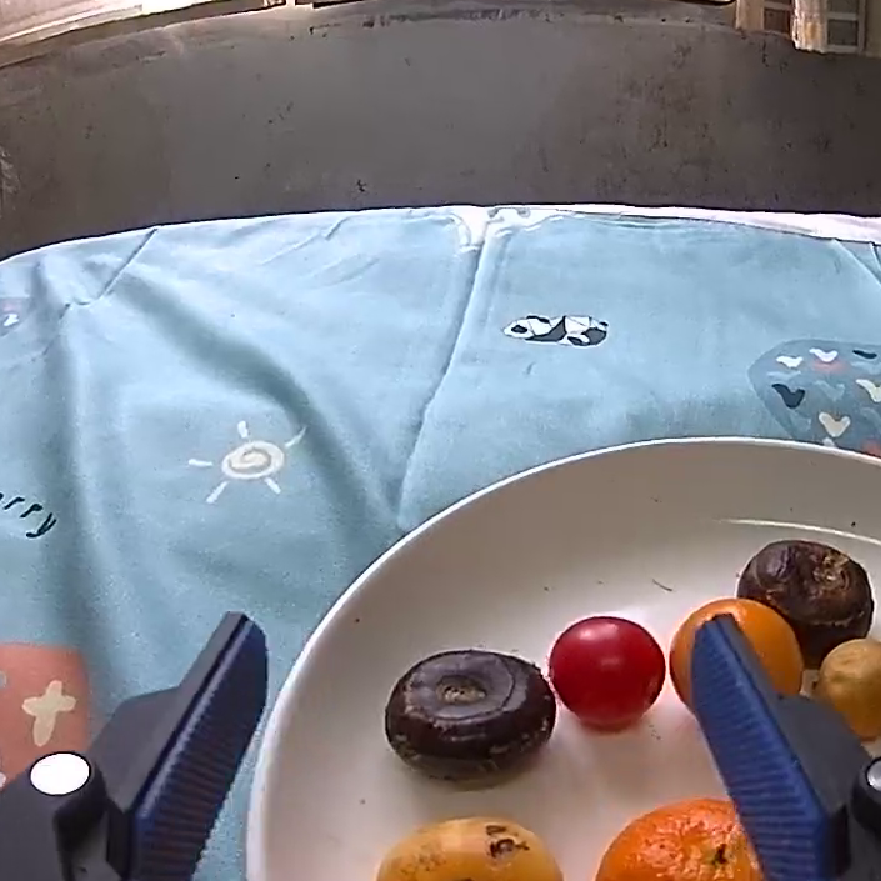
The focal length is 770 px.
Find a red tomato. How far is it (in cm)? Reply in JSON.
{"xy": [602, 660], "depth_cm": 19.0}
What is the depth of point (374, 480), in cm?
27.3
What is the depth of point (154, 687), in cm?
19.2
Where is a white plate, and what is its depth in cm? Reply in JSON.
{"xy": [645, 530], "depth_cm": 24.9}
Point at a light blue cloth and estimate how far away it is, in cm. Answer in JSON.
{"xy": [228, 413], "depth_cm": 31.9}
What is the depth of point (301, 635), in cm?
22.6
